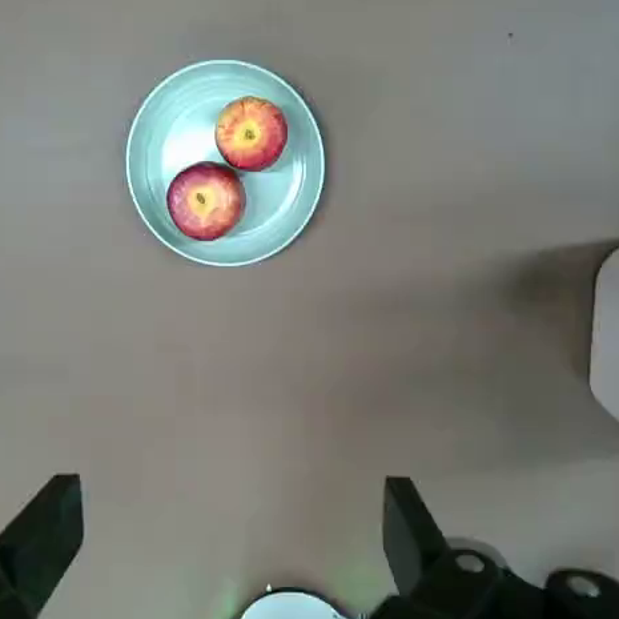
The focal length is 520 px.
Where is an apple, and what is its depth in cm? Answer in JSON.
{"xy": [250, 124], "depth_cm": 46.4}
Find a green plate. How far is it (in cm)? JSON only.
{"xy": [171, 137], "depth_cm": 52.8}
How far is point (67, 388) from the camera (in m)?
0.620
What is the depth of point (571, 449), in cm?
61.4
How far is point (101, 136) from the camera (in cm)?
53.8
